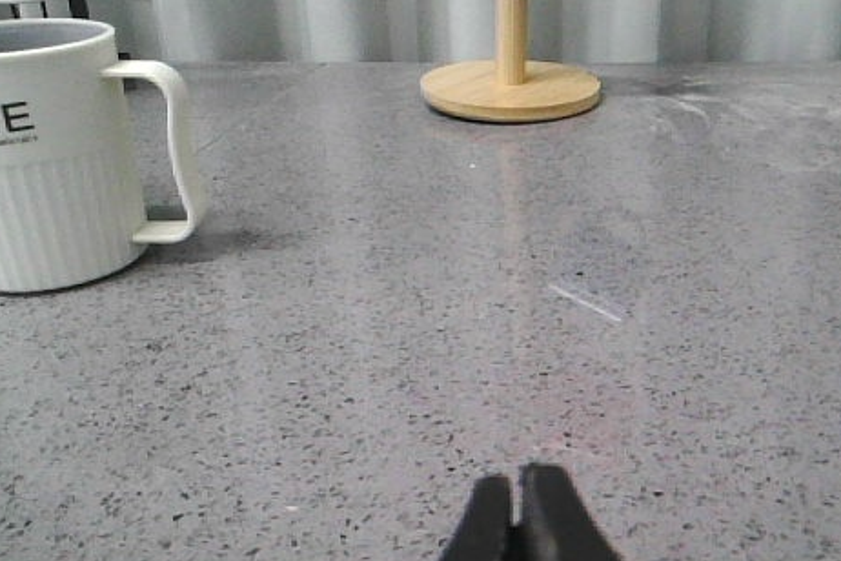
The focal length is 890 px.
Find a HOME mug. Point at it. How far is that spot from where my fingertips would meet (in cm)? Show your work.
Where the fingertips would meet: at (531, 540), depth ≈ 11.7 cm
HOME mug: at (37, 152), depth ≈ 33.0 cm
Ahead = object depth - fingertip depth = 33.0 - 11.7 = 21.3 cm
Right of the fingertips ≈ -18.0 cm
Down from the fingertips ≈ -8.5 cm
Straight-line distance = sqrt(ahead^2 + right^2 + down^2) = sqrt(21.3^2 + (-18.0)^2 + (-8.5)^2) = 29.2 cm
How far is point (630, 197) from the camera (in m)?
0.449
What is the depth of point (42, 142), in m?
0.330
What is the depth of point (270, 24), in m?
0.782
